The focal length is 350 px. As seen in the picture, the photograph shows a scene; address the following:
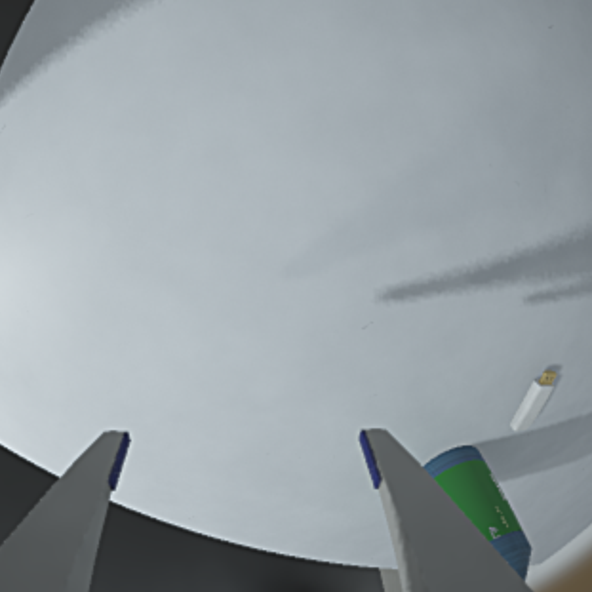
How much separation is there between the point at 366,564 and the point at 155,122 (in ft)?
1.38

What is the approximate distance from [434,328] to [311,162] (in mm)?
106

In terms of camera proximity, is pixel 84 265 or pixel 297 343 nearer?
pixel 84 265

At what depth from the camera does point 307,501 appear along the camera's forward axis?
22.8 centimetres

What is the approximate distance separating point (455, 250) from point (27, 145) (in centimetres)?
20.8

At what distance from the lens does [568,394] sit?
226 millimetres

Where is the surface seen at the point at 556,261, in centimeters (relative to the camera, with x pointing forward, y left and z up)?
(17.3, -16.0, 2.2)

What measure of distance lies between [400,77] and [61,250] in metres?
0.17

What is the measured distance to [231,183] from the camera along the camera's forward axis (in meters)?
0.14

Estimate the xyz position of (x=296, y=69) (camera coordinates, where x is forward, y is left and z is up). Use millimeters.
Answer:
(122, -3, 91)

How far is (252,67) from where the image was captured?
119 millimetres

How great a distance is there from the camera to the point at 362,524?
25.3 centimetres

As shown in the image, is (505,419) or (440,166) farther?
(505,419)

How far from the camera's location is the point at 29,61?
0.323ft

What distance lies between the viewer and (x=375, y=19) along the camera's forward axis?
115 millimetres

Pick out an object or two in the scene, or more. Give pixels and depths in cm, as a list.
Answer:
- plug (533, 402): 20.4 cm

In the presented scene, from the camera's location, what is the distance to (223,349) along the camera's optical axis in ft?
0.55

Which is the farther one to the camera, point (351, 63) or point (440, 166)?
point (440, 166)
